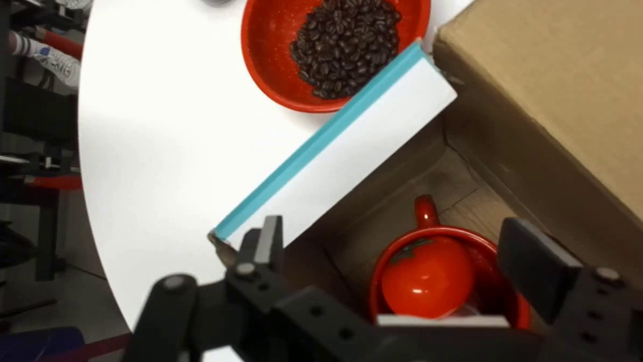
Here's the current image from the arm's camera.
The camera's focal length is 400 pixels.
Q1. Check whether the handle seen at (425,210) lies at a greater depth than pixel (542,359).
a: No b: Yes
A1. b

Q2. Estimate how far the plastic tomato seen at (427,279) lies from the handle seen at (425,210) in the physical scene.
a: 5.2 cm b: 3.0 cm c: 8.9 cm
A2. a

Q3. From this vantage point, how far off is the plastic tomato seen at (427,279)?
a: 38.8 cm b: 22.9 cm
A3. b

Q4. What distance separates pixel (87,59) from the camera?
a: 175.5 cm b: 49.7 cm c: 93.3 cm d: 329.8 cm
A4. b

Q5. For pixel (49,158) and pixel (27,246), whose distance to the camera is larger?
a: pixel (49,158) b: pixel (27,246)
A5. b

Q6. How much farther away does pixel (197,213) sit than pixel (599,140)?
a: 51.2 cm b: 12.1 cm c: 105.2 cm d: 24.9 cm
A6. d

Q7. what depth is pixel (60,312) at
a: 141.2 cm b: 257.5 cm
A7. a

